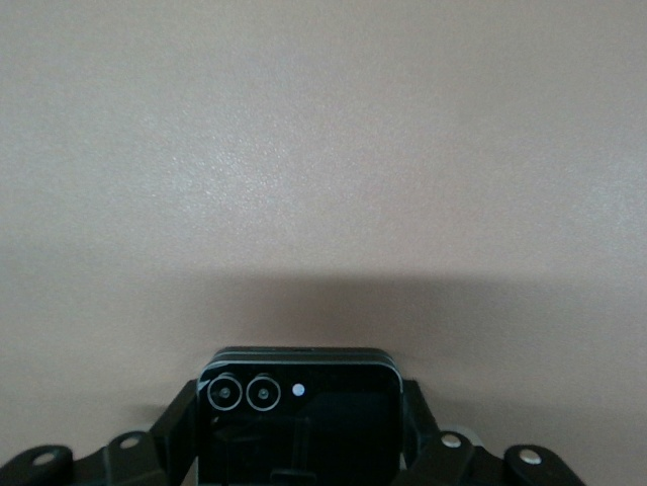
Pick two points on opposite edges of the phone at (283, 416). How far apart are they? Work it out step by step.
True size: about 6.9 cm
Opposite edges: (198, 416), (401, 416)
Size in the image = 401 - 198 = 203 px
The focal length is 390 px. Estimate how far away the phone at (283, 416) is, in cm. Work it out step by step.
Distance from the camera = focal length * true size / size in the image = 390 * 6.9 / 203 = 13.3 cm
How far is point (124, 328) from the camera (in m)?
0.15
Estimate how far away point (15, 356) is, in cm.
14.8
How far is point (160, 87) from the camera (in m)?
0.14
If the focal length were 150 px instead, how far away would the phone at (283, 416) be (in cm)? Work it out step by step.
Distance from the camera = focal length * true size / size in the image = 150 * 6.9 / 203 = 5.1 cm
